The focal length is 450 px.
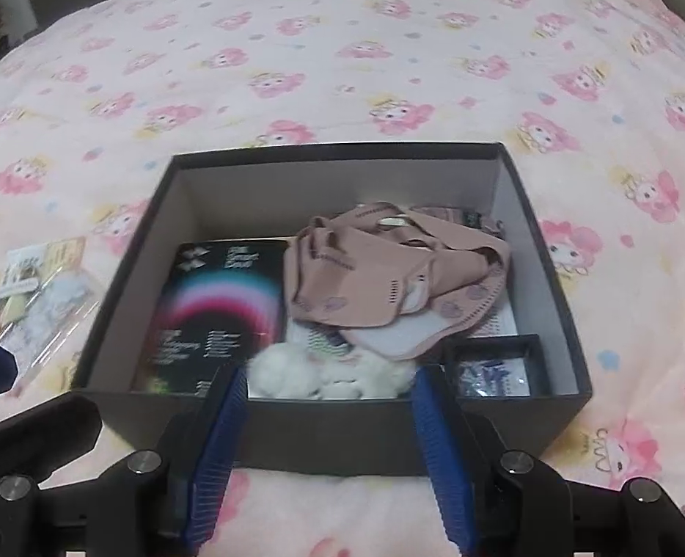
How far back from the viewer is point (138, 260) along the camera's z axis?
1.048 ft

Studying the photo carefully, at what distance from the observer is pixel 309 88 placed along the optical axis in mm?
618

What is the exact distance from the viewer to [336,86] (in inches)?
24.28

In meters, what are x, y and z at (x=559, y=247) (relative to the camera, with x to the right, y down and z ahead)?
(0.209, -0.028, 0.400)

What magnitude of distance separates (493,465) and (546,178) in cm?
45.7

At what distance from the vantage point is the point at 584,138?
0.499 metres

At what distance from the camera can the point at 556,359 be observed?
26.2 cm

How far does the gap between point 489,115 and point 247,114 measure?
0.327 metres

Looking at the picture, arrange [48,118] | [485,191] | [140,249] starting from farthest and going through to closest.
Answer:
[48,118], [485,191], [140,249]

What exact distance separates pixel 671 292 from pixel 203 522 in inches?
16.93

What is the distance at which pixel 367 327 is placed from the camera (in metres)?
0.313

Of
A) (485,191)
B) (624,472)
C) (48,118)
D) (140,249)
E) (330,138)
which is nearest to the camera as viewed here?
(624,472)

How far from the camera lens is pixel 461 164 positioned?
14.97 inches

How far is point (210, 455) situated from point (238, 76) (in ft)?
2.282

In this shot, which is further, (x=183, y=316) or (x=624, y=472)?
(x=183, y=316)

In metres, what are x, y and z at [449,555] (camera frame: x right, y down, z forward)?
(0.066, 0.167, 0.232)

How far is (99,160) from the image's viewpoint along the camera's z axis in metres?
0.547

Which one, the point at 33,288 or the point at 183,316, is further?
the point at 33,288

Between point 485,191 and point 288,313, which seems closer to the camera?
point 288,313

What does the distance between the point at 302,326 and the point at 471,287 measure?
131 millimetres

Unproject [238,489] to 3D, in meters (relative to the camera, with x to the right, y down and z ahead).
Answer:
(-0.069, 0.144, 0.277)

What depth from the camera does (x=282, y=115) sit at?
0.573 meters

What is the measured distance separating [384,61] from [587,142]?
1.132ft
